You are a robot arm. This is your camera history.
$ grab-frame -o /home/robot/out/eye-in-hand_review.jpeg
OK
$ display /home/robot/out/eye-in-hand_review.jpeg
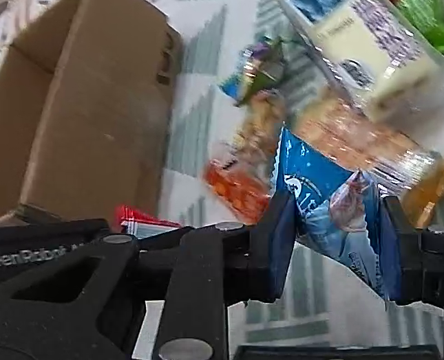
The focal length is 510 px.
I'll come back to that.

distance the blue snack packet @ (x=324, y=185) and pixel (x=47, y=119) It's about 206 millimeters.
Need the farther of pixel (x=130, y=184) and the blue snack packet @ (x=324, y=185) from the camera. Looks like pixel (x=130, y=184).
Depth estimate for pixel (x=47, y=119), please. Estimated at 295 millimeters.
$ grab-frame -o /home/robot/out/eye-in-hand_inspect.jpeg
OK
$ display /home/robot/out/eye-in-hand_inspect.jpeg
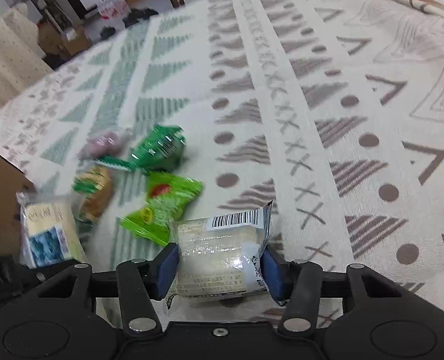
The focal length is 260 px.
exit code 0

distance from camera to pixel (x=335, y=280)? Close to 83 millimeters.
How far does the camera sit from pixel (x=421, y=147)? Roughly 165 millimeters from the viewpoint.
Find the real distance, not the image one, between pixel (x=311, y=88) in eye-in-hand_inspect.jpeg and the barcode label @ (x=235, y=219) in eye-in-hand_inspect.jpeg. About 166 millimeters apart.
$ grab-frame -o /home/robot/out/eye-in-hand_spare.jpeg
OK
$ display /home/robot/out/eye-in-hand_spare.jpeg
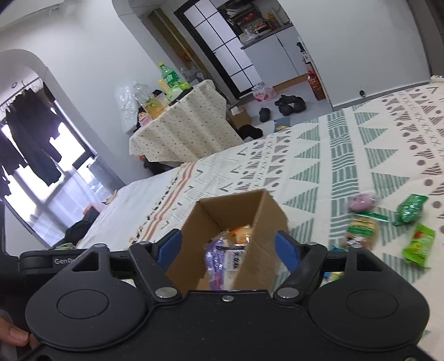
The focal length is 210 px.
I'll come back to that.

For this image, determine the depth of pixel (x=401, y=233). The depth is 204 millimeters.
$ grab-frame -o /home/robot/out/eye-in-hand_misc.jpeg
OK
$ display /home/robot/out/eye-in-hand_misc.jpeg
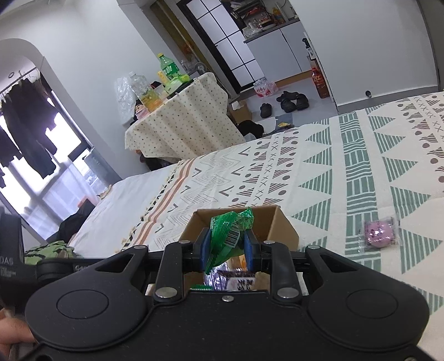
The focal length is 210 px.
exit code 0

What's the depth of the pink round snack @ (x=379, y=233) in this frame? I'd say 213 millimeters.
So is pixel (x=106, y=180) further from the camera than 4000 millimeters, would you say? Nope.
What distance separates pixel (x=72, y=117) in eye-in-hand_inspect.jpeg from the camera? Maybe 363 millimeters.
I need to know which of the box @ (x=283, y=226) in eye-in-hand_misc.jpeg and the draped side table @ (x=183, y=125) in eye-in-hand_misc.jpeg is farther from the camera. My answer is the draped side table.
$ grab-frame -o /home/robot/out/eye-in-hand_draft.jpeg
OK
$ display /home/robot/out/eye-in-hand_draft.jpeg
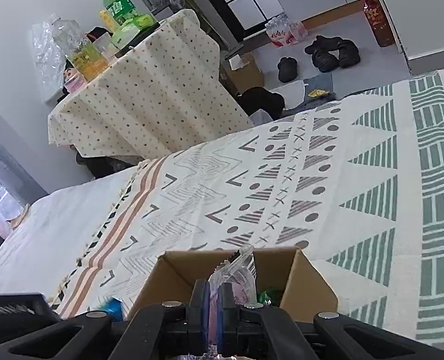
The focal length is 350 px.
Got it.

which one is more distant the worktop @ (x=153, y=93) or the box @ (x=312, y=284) I'd go with the worktop.
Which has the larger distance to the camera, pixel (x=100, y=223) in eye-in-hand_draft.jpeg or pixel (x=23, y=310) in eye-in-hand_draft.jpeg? Probably pixel (x=100, y=223) in eye-in-hand_draft.jpeg.
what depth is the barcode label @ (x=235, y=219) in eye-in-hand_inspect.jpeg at Roughly 137 millimeters from the viewpoint.
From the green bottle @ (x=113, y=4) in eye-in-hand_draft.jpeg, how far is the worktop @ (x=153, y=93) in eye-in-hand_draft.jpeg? Around 361 millimeters.
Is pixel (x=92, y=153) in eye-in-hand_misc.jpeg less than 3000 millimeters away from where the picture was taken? Yep.
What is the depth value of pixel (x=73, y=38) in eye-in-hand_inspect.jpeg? 1603 millimeters or so.
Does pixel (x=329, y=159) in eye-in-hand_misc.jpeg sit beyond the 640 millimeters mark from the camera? Nope.
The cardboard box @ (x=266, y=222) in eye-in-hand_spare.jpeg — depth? About 277 millimeters from the camera.
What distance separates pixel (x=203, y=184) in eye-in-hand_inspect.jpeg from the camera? 216 millimeters, roughly.
